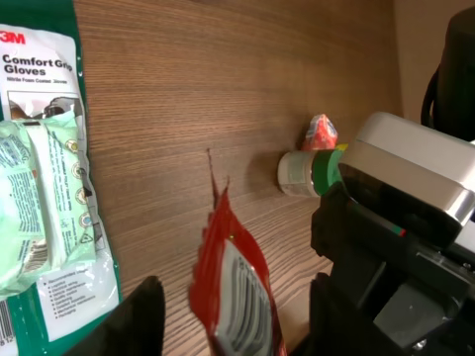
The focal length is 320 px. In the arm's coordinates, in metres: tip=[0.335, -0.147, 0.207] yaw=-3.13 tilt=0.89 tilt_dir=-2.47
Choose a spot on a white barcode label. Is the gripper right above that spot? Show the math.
White barcode label: pixel (244, 322)
Going straight down, the gripper lands at: (56, 231)
Error right in the picture ≈ -0.018 m, ignoring height (the point only appears right of the landing spot because of the viewpoint)
Error up in the picture ≈ 0.003 m
Picture right, in the arm's axes = (cos(yaw), sin(yaw)) = (cos(-3.13), sin(-3.13)) = (-1.000, -0.012)
Picture up, in the arm's axes = (-sin(yaw), cos(yaw)) = (0.012, -1.000)
Move = error right * picture right + error up * picture up = -0.018 * (-1.000, -0.012) + 0.003 * (0.012, -1.000) = (0.018, -0.003) m
Goal = tip + move = (0.335, -0.147) + (0.018, -0.003) = (0.353, -0.150) m
Distance to move = sqrt(0.018^2 + (-0.003)^2) = 0.018 m
Lined up (within 0.02 m)? 0.018 < 0.02, so yes
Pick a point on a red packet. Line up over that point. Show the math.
Red packet: pixel (232, 302)
Going straight down, the gripper lands at: (56, 231)
Error right in the picture ≈ -0.022 m, ignoring height (the point only appears right of the landing spot because of the viewpoint)
Error up in the picture ≈ 0.008 m, ignoring height (the point only appears below the landing spot because of the viewpoint)
Picture right, in the arm's axes = (cos(yaw), sin(yaw)) = (cos(-3.13), sin(-3.13)) = (-1.000, -0.012)
Picture up, in the arm's axes = (-sin(yaw), cos(yaw)) = (0.012, -1.000)
Move = error right * picture right + error up * picture up = -0.022 * (-1.000, -0.012) + 0.008 * (0.012, -1.000) = (0.022, -0.008) m
Goal = tip + move = (0.335, -0.147) + (0.022, -0.008) = (0.357, -0.155) m
Distance to move = sqrt(0.022^2 + (-0.008)^2) = 0.023 m
Lined up already (within 0.02 m)? 0.023 >= 0.02, so no
